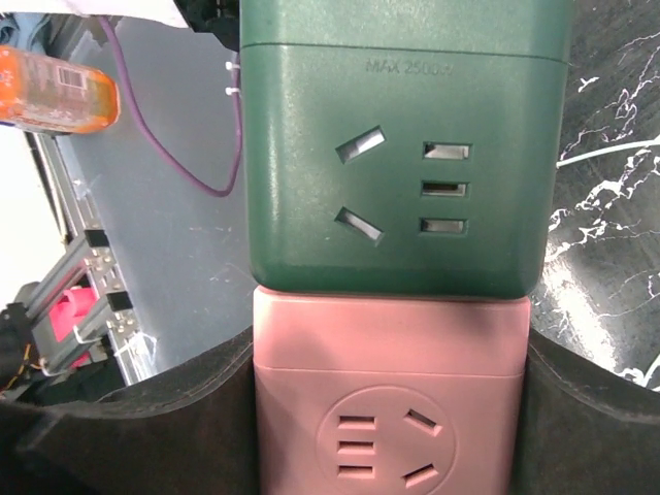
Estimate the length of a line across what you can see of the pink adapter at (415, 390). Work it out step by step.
True span ≈ 5.5 cm
Endpoints: (256, 390), (521, 390)
Span in the image = 521 − 256 = 265 px
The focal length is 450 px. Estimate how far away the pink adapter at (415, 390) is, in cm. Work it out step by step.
Depth = focal length × true span / span in the image = 450 × 5.5 / 265 = 9.3 cm
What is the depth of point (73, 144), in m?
0.715
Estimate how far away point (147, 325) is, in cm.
64.9
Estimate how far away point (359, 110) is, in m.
0.078
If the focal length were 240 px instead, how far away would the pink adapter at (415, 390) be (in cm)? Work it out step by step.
Depth = focal length × true span / span in the image = 240 × 5.5 / 265 = 5.0 cm
